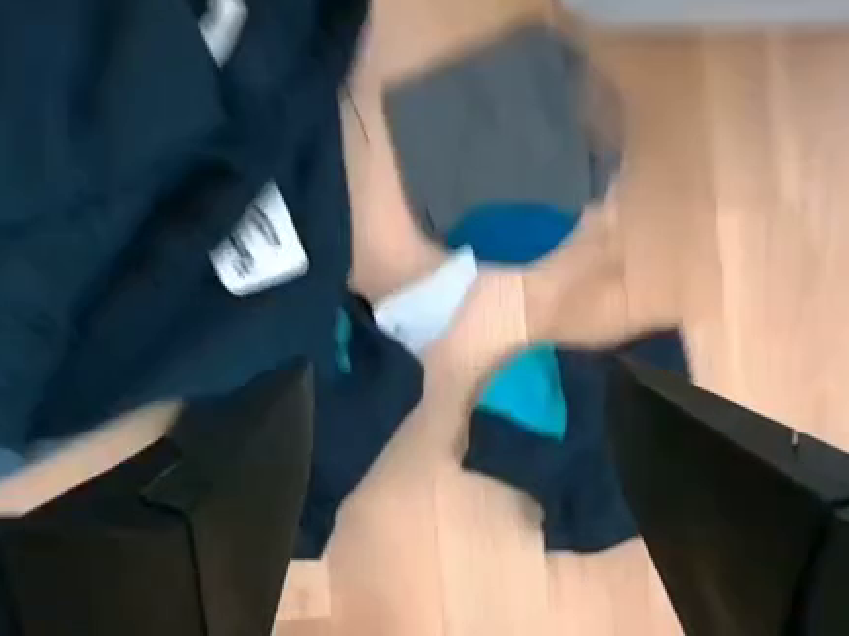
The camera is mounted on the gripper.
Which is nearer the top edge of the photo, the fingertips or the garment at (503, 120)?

the garment at (503, 120)

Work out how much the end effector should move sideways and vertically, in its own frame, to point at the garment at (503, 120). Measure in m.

right: 0.035 m and up: 0.025 m

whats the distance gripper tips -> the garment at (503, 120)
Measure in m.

0.206 m

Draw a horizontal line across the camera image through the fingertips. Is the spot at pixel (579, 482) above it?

no

